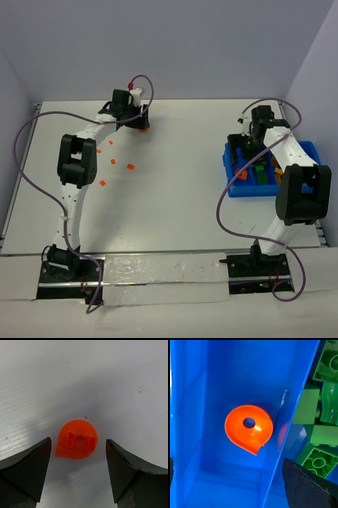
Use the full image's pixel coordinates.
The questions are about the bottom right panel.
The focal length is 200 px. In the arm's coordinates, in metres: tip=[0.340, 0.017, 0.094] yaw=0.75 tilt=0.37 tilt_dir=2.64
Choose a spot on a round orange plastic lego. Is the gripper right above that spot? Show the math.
Round orange plastic lego: at (249, 428)
Spot straight below the gripper: (236, 425)
Error right in the picture ≈ 0.013 m
Error up in the picture ≈ -0.005 m
Picture right, in the arm's axes = (cos(yaw), sin(yaw)) = (cos(0.75), sin(0.75)) = (0.732, 0.682)
Picture up, in the arm's axes = (-sin(yaw), cos(yaw)) = (-0.682, 0.732)
Move = error right × picture right + error up × picture up = 0.013 × (0.732, 0.682) + (-0.005) × (-0.682, 0.732) = (0.013, 0.005) m
New position = tip + move = (0.340, 0.017) + (0.013, 0.005) = (0.353, 0.022) m
Length of the move = √(0.013² + 0.005²) = 0.014 m
Lined up (within 0.02 m)? 0.014 < 0.02, so yes
